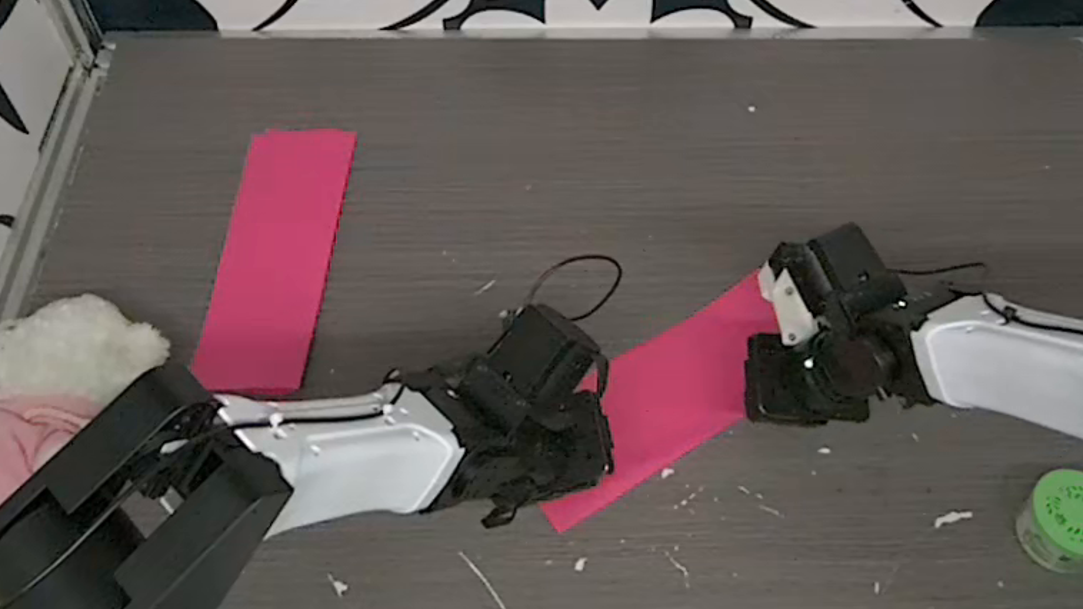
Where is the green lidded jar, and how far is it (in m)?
(1059, 526), 0.836 m
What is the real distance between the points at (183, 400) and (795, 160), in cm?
76.1
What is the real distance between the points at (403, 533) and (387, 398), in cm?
30.0
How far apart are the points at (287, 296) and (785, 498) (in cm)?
47.9
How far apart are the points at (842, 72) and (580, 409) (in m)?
0.58
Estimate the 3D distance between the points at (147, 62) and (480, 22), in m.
0.38
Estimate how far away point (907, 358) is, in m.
0.69
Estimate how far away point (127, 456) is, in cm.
48.6
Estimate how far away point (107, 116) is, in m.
1.19
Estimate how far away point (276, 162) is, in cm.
110.8
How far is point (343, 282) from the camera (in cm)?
102.8
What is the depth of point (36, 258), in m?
1.07
